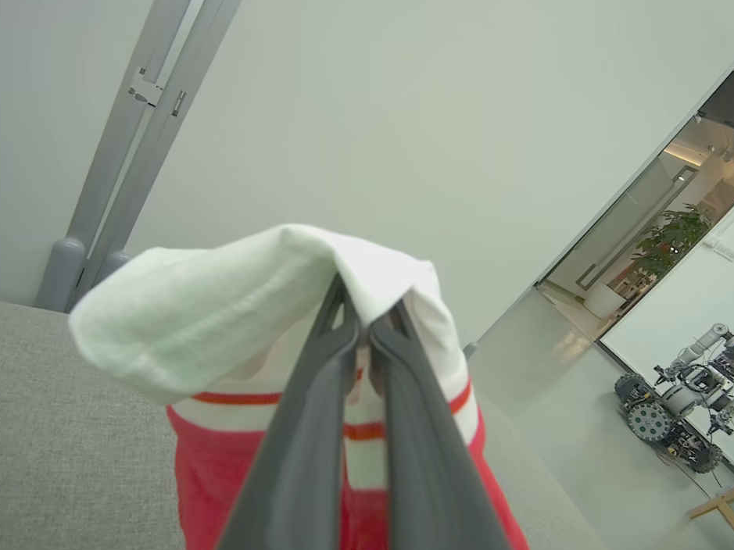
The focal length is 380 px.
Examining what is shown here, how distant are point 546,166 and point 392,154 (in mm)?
379

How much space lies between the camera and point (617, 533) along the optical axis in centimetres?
140.1

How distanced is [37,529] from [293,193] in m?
0.51

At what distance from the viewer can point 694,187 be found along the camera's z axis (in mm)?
3706

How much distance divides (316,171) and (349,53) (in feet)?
0.58

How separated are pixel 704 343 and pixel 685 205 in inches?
79.68

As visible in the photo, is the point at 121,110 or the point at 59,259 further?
the point at 59,259

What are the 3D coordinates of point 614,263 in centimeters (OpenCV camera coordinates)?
(261.3, -12.1, 408.8)

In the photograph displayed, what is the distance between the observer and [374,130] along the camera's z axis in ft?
1.98

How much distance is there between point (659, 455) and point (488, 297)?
6.607 feet

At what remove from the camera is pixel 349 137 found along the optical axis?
593 mm

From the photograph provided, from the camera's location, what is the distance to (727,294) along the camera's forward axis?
2885 mm

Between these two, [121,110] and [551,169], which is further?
[551,169]

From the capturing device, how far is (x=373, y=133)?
604 millimetres

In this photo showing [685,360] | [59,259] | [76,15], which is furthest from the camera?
[685,360]

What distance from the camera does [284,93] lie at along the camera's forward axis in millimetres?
513

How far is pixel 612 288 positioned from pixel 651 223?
0.76 m

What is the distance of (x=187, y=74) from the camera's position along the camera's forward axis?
0.45 m

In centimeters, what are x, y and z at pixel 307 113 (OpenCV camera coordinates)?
(-8.6, -23.5, 54.3)

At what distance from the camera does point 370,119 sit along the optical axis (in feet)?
1.93

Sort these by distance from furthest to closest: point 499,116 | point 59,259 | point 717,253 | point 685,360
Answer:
1. point 717,253
2. point 685,360
3. point 499,116
4. point 59,259

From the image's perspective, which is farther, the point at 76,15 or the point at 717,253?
the point at 717,253

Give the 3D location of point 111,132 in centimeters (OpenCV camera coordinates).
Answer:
(-32.5, -18.1, 45.8)
